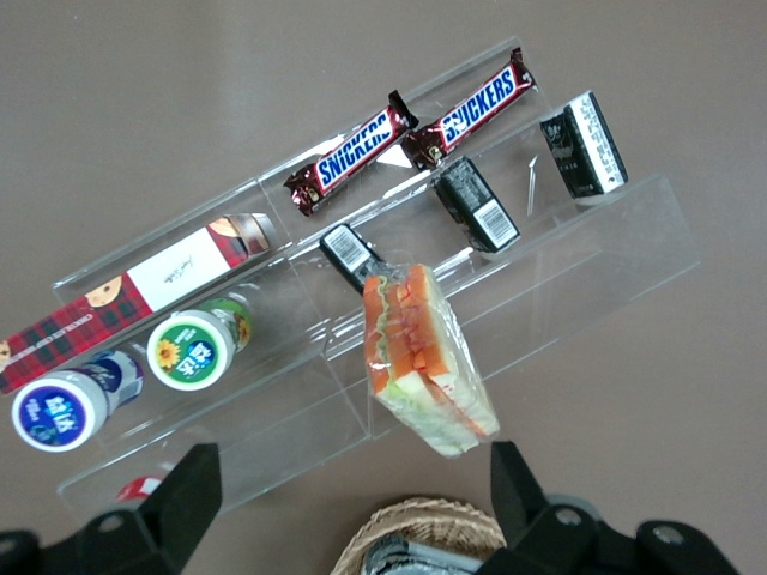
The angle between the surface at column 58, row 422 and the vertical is 87 degrees.
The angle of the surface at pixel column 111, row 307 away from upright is 88 degrees.
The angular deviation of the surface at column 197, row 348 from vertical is 88 degrees.
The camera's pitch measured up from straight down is 7 degrees.
